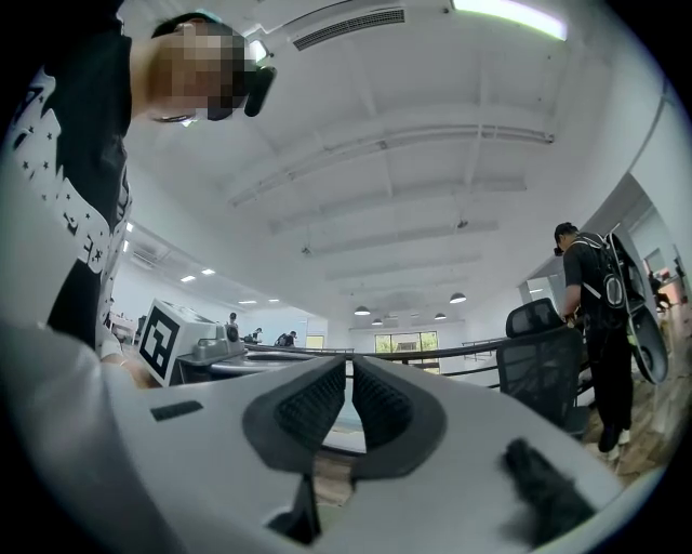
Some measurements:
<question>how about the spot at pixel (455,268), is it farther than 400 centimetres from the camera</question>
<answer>yes</answer>
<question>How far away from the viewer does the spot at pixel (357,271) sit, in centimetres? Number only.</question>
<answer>574.2</answer>
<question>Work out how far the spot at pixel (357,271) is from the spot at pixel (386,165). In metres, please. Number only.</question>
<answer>3.823</answer>
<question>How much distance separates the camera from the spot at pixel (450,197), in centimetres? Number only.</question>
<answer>267.2</answer>
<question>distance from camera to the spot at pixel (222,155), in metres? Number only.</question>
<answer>1.775</answer>
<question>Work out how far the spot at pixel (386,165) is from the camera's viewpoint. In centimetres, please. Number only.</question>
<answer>229.0</answer>
